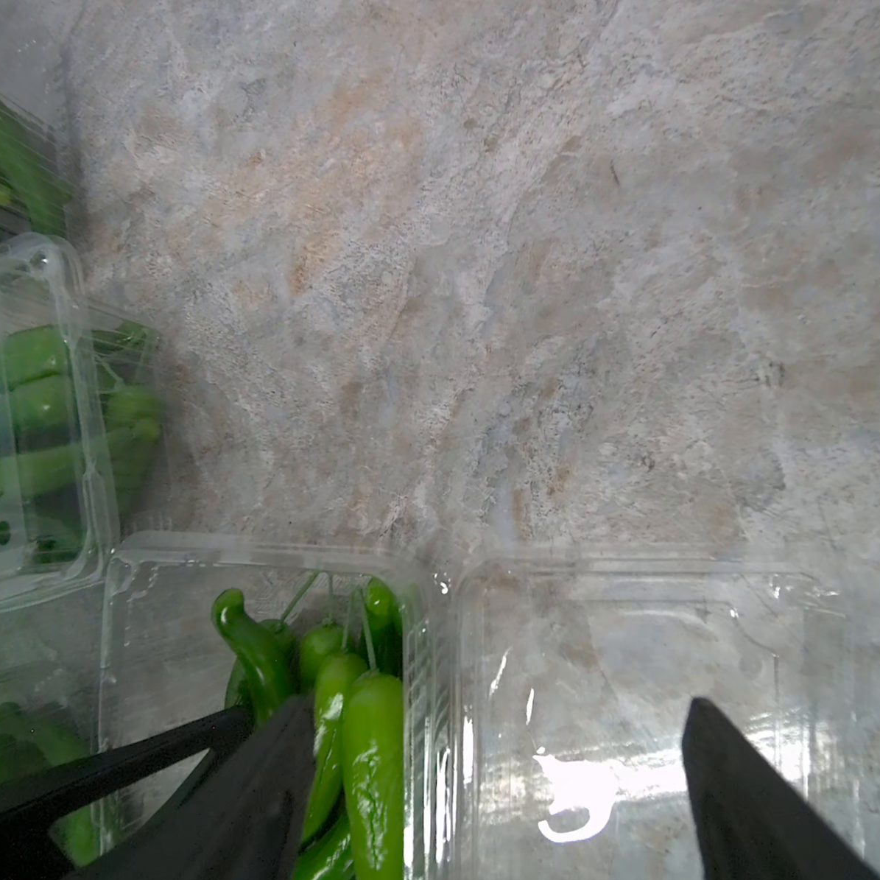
Only counting the approach direction, the curved green pepper @ 372,722 is forward of the fingertip plane by 52mm.
Horizontally, the curved green pepper @ 372,722 is offset from the gripper to the left.
